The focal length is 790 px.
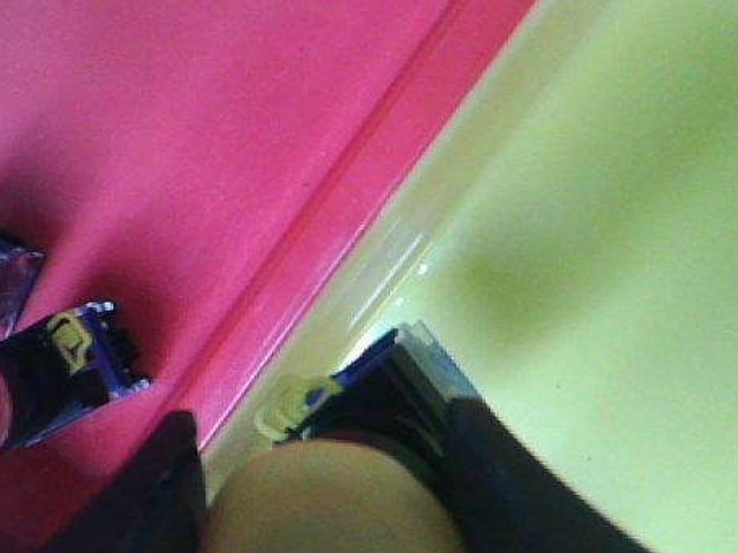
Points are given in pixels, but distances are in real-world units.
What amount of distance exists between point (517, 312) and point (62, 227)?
0.474 ft

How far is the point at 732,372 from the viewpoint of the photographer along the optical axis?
0.701 feet

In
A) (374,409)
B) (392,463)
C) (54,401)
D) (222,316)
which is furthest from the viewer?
(222,316)

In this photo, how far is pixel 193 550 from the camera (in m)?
0.099

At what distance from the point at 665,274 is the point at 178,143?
0.145 m

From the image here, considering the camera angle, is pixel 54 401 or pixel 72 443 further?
pixel 72 443

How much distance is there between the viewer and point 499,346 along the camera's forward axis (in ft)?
0.740

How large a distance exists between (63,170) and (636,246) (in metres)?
0.174

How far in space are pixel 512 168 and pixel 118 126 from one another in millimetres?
121

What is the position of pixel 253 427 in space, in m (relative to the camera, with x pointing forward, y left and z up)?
(0.233, 0.034, -0.044)

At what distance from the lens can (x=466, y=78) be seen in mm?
197

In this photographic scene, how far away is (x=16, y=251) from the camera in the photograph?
24.1cm

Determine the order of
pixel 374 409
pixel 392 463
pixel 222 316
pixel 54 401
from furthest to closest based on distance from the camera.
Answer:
1. pixel 222 316
2. pixel 54 401
3. pixel 374 409
4. pixel 392 463

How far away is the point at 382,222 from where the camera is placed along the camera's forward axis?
0.215 metres

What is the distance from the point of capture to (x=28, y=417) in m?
0.203

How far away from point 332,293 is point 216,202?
0.051 m

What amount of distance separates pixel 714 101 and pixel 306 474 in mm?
163

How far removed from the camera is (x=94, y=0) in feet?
0.801

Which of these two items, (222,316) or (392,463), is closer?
(392,463)

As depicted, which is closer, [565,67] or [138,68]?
[565,67]

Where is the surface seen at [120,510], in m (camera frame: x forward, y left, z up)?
(0.085, 0.027, -0.025)

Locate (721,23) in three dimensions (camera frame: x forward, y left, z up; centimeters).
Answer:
(21.0, -9.1, 6.6)

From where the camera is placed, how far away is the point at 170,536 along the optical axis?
0.089 m
